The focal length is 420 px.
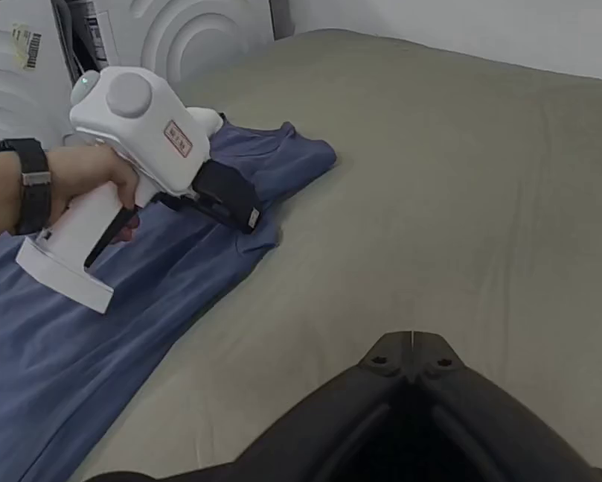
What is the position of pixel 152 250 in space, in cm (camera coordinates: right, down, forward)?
(-16.3, 1.5, 45.6)

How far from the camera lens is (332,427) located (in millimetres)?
76

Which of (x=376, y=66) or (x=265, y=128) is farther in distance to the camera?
(x=376, y=66)

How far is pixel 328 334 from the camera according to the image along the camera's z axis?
35.4 cm

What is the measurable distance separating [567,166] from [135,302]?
1.742ft

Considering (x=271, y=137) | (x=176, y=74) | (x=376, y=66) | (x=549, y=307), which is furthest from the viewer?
(x=176, y=74)

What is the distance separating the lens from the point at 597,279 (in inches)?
12.63

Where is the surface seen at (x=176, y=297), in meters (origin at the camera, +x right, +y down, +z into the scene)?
(-0.121, 0.057, 0.405)

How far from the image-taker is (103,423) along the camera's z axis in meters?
0.322

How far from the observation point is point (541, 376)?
274mm

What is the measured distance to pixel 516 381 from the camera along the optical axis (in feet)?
0.913

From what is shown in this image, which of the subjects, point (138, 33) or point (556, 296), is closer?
point (556, 296)

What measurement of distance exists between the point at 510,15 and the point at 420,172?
624 mm

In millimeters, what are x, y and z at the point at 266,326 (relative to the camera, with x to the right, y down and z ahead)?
(-32, 75, 373)

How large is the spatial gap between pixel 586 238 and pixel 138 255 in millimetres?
473

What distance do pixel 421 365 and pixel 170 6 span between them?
44.15 inches

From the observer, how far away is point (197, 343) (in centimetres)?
37.3

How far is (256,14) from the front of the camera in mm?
1158

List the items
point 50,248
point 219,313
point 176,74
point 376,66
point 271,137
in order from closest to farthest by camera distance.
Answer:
point 50,248 < point 219,313 < point 271,137 < point 376,66 < point 176,74

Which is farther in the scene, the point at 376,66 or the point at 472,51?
the point at 472,51

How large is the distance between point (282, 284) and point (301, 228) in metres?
0.080

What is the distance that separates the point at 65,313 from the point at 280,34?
4.207 feet

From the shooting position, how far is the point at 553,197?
16.48 inches
